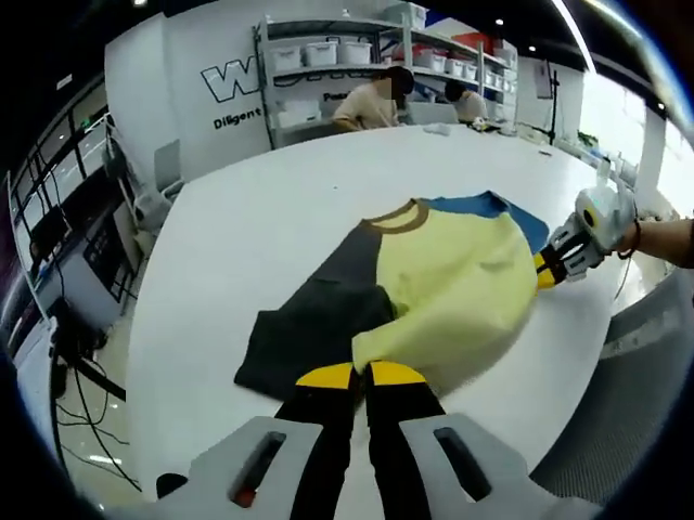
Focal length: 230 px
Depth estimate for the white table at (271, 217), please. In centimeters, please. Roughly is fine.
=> It's 44 cm away.
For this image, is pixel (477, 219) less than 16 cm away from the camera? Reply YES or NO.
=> NO
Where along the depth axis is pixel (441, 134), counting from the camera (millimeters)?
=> Roughly 946 mm from the viewpoint.
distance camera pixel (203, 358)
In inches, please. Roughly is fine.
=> About 9 in from the camera.
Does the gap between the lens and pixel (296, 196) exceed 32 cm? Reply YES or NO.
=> YES
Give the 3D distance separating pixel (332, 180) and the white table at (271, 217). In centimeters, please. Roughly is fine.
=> Around 19 cm, point to point.
